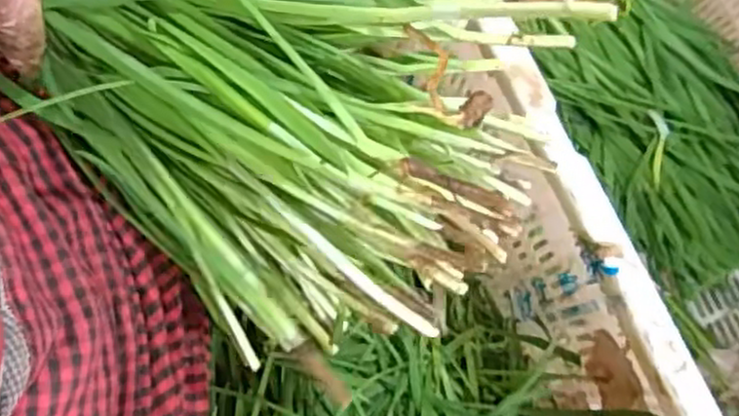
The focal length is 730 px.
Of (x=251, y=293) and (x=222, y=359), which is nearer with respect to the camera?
(x=251, y=293)

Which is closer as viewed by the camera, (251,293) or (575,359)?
(251,293)

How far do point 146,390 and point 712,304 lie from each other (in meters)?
0.680

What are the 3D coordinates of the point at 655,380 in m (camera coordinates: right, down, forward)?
(0.166, 0.102, 0.464)

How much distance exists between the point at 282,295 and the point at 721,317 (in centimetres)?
61.4

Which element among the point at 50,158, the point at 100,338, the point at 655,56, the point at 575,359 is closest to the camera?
the point at 100,338

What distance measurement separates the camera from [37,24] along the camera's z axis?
320 millimetres

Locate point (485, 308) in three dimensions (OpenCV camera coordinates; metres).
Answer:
(0.112, 0.100, 0.760)

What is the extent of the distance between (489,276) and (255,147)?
46.7 cm

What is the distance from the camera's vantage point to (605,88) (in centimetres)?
85.7

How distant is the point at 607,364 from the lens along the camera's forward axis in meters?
0.566

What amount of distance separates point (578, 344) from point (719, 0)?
0.531 m

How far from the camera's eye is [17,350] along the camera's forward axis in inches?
10.74

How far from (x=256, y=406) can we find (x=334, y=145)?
0.394 meters

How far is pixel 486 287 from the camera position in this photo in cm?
74.9

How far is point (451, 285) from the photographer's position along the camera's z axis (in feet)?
1.025

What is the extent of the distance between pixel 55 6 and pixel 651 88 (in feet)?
2.342

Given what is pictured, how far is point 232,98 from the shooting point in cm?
29.9

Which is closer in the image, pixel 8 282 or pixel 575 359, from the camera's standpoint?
pixel 8 282

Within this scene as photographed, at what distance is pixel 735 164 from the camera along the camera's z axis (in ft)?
2.811

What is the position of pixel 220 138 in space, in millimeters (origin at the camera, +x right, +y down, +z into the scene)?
(-66, -31, 313)

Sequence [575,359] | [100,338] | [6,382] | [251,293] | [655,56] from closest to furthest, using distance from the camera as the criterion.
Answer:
[6,382]
[100,338]
[251,293]
[575,359]
[655,56]

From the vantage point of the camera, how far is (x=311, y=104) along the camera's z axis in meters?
0.302
